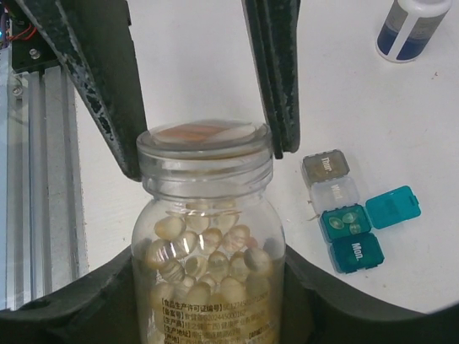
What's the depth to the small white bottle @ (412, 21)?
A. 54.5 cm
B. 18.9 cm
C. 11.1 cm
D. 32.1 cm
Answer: D.
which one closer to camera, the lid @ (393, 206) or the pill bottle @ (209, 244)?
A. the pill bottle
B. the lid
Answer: A.
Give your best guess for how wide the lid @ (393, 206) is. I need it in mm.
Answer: 27 mm
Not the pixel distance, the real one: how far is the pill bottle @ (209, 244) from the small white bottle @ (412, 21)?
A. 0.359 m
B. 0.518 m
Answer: A.
